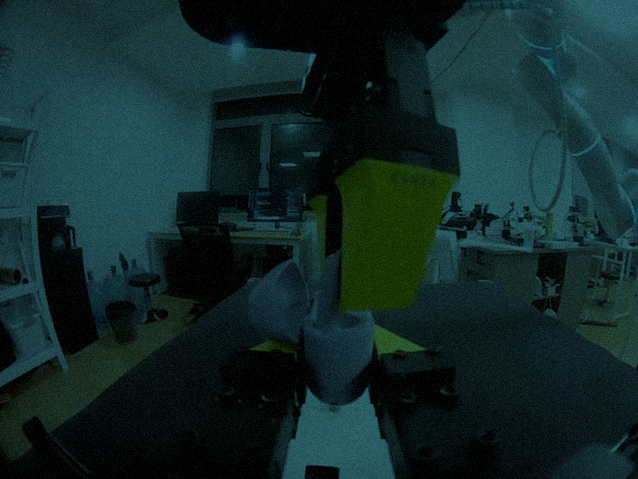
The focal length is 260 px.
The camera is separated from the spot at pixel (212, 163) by 3.2 metres.
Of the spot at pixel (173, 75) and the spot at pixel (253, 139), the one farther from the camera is the spot at pixel (253, 139).
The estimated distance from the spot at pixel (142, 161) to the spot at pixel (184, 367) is 2.8 metres.
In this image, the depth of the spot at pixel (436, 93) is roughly 2.6 metres.
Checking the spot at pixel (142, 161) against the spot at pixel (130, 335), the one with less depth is the spot at pixel (130, 335).
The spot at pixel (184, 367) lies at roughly 0.3 metres from the camera.
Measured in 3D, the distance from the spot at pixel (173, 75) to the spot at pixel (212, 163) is 1.4 metres.
